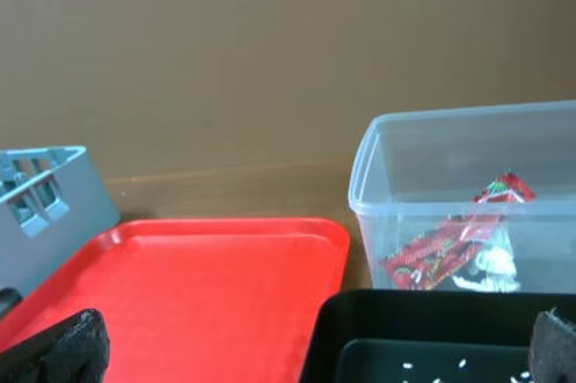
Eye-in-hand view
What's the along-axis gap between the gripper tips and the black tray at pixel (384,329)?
About 6.7 inches.
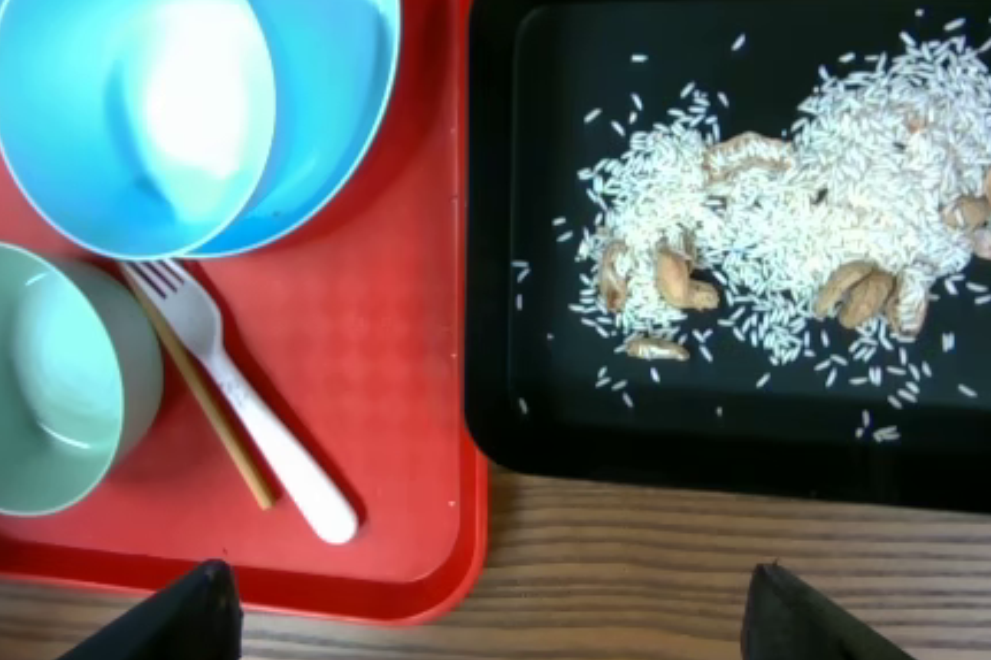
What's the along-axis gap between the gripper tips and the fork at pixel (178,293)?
About 9.3 inches.
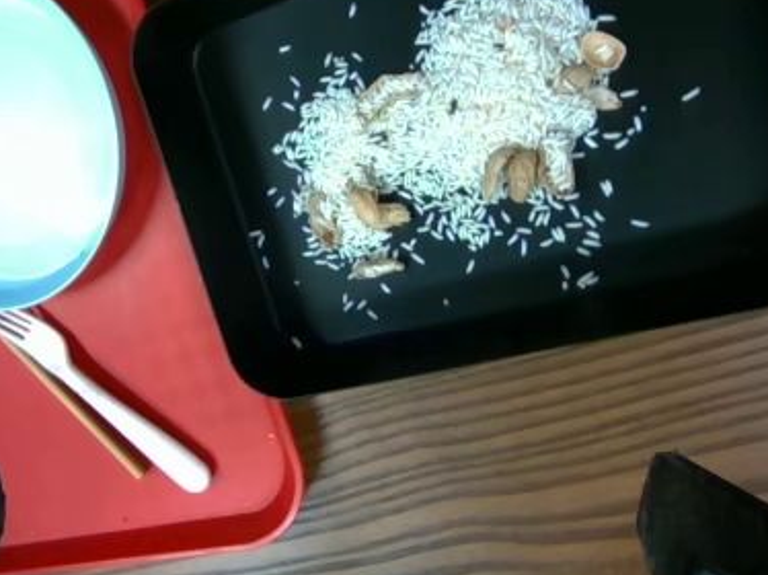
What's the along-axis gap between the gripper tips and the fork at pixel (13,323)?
About 10.2 inches.
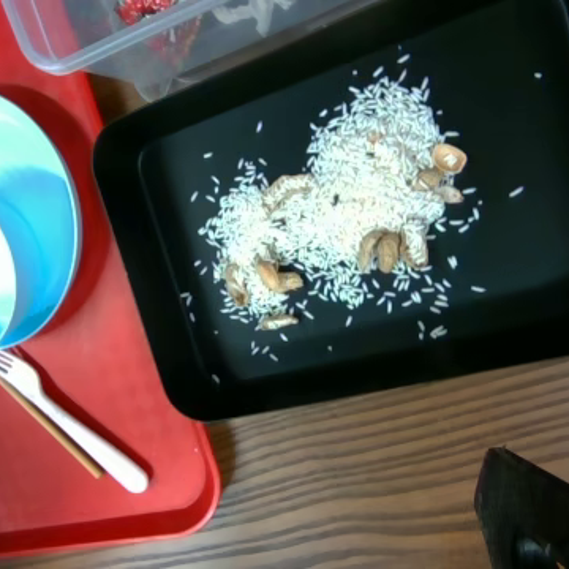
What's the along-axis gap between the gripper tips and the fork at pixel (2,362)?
About 10.1 inches.
